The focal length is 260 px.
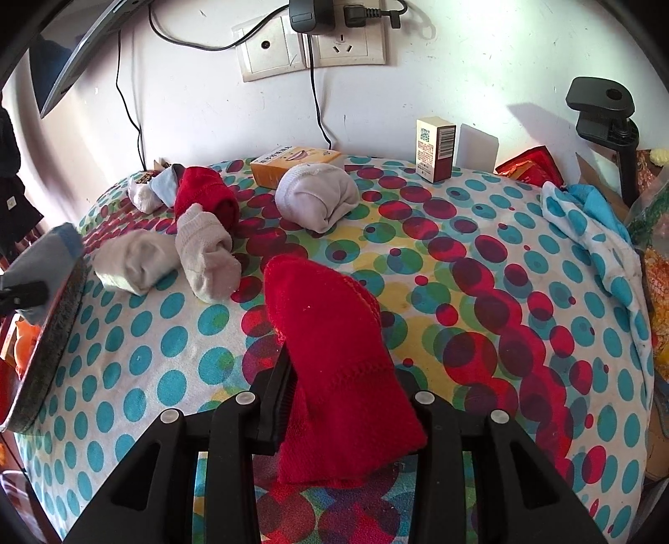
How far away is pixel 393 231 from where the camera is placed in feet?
0.619

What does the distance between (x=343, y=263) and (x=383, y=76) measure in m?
0.210

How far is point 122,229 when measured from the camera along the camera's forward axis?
0.270 meters

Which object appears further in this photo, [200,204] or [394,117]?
[394,117]

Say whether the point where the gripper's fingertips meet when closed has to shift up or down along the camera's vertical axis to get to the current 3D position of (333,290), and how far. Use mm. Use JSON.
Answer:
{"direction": "up", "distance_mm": 34}

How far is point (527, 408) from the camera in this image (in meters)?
0.094

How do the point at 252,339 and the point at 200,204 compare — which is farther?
the point at 200,204

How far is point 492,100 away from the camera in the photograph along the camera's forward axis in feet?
0.591

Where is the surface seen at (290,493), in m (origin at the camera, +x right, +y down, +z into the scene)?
(-0.020, 0.095, 0.087)

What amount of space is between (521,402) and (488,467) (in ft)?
0.237

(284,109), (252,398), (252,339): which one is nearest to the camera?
(252,398)

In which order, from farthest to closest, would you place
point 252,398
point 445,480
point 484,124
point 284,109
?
point 284,109 → point 484,124 → point 252,398 → point 445,480

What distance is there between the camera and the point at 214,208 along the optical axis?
0.581 feet

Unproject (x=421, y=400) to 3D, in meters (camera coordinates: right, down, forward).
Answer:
(0.028, 0.038, 0.073)

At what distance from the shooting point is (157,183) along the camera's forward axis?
0.807 ft

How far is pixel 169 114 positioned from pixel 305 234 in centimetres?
33.8

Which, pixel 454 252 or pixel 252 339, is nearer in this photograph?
pixel 252 339

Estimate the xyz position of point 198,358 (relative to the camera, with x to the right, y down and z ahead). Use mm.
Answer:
(-83, 46, 138)

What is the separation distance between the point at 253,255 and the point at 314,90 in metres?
0.205

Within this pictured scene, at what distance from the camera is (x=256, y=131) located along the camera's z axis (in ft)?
0.944

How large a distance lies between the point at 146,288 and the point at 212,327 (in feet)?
0.291

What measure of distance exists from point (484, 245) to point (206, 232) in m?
0.194

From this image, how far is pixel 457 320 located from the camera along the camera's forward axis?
0.441 feet

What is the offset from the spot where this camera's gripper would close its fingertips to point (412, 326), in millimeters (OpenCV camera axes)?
(42, -13, 7)

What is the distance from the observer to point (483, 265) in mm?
157

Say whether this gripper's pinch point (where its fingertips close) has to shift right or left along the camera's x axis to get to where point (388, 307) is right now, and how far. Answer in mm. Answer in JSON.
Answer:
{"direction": "right", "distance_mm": 31}

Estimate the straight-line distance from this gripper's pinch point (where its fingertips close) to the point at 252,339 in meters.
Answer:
0.051
